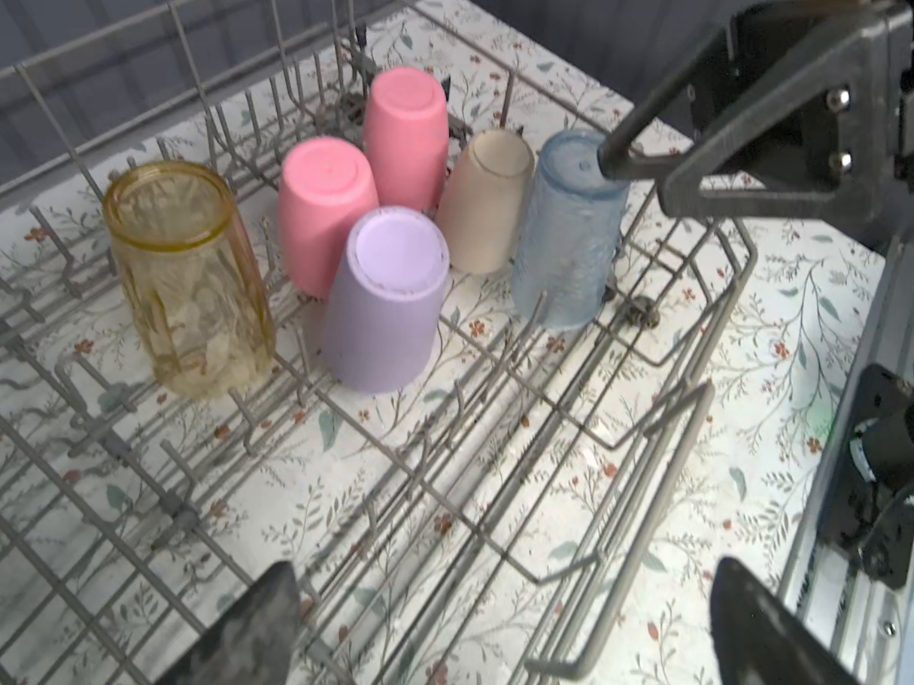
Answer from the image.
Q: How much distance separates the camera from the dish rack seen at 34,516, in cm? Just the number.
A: 34.1
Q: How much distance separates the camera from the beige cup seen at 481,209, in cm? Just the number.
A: 39.7
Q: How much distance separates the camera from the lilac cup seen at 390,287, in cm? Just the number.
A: 28.6
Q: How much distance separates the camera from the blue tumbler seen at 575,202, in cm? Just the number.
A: 33.6
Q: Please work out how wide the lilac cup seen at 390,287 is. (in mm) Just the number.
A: 66
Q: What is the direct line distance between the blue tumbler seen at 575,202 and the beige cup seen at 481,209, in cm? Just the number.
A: 9.0
